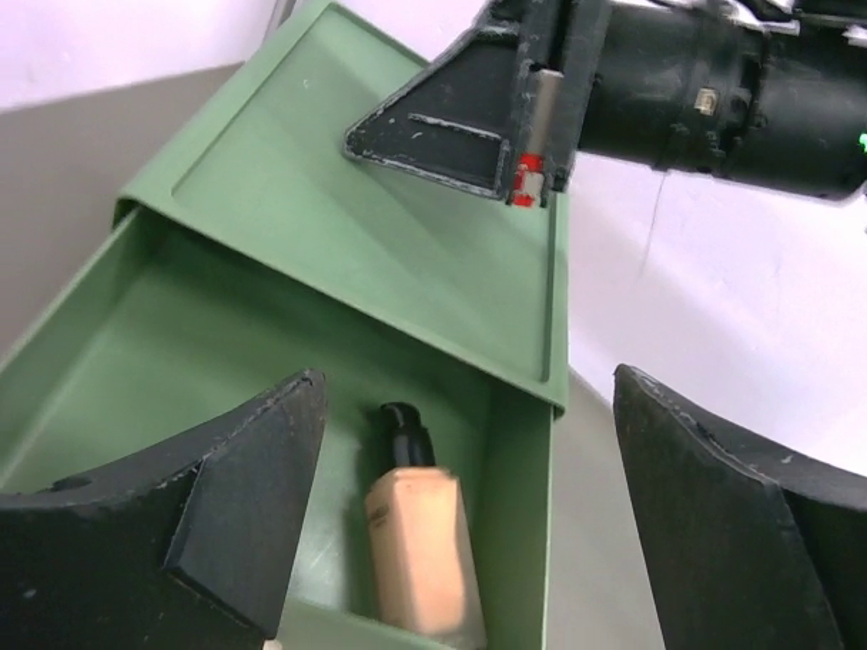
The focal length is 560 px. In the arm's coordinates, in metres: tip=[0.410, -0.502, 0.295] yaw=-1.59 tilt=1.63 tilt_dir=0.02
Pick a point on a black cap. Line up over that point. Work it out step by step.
Black cap: pixel (409, 439)
Going straight down, the gripper lands at: (321, 528)
Gap right in the picture ≈ 0.024 m
Gap up in the picture ≈ 0.036 m
Picture right, in the arm's axes = (cos(yaw), sin(yaw)) = (cos(-1.59), sin(-1.59)) = (-0.019, -1.000)
Picture up, in the arm's axes = (-sin(yaw), cos(yaw)) = (1.000, -0.019)
Move = gap right * picture right + gap up * picture up = 0.024 * (-0.019, -1.000) + 0.036 * (1.000, -0.019) = (0.036, -0.025) m
Goal = tip + move = (0.410, -0.502) + (0.036, -0.025) = (0.446, -0.527) m
Distance to move = sqrt(0.036^2 + (-0.025)^2) = 0.044 m
Lined up before the move (within 0.02 m)? 0.044 >= 0.02, so no
